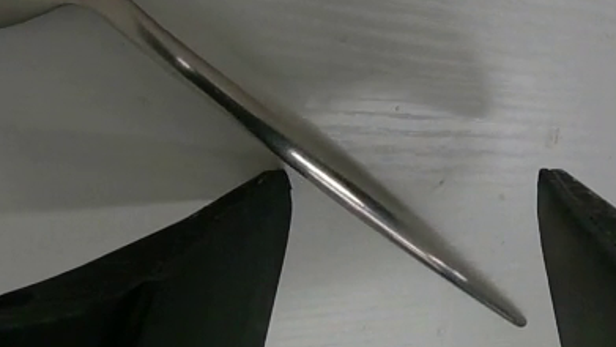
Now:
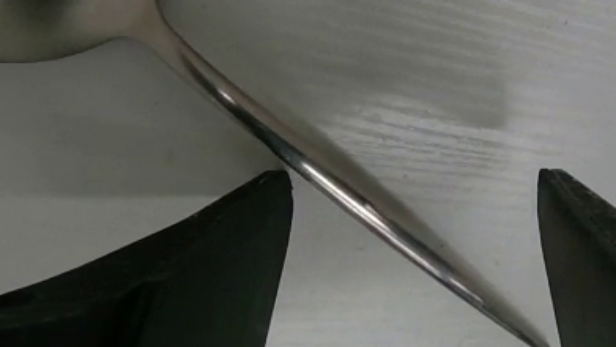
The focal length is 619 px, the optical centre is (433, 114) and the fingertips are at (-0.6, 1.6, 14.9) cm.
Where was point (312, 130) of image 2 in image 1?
[296, 118]
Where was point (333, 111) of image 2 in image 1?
[316, 99]
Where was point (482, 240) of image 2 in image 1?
[477, 231]
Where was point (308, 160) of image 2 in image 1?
[295, 147]
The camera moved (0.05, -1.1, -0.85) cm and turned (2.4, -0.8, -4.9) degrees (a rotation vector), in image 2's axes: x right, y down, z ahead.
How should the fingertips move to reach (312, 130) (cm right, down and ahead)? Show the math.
Match in image 1: (296, 118)
Lens distortion: small
With the camera's turn undone = (296, 118) rotated by (-2.4, 0.8, 4.9) degrees = (304, 133)
Disparity in x = 304 − 312 = -8 px, too small to triangulate
Depth by eye ≈ 14.6 cm
Right of the camera = (x − centre x) × depth ÷ focal length = (312 − 433) × 14.6 ÷ 619 = -2.9 cm
Down from the camera = (y − centre y) × depth ÷ focal length = (130 − 114) × 14.6 ÷ 619 = 0.4 cm
From the fingertips = (right, down, depth) − fingertips = (-2.9, 0.4, 14.6) − (-0.6, 1.6, 14.9) = (-2.3, -1.2, -0.3) cm
Between the fingers? maybe
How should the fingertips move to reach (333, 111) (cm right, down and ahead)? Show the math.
Match in image 1: (316, 99)
Lens distortion: small
With the camera's turn undone = (316, 99) rotated by (-2.4, 0.8, 4.9) degrees = (326, 115)
Disparity in x = 326 − 333 = -7 px, too small to triangulate
Depth by eye ≈ 14.5 cm
Right of the camera = (x − centre x) × depth ÷ focal length = (333 − 433) × 14.5 ÷ 619 = -2.3 cm
Down from the camera = (y − centre y) × depth ÷ focal length = (111 − 114) × 14.5 ÷ 619 = -0.1 cm
From the fingertips = (right, down, depth) − fingertips = (-2.3, -0.1, 14.5) − (-0.6, 1.6, 14.9) = (-1.7, -1.7, -0.4) cm
Between the fingers? maybe
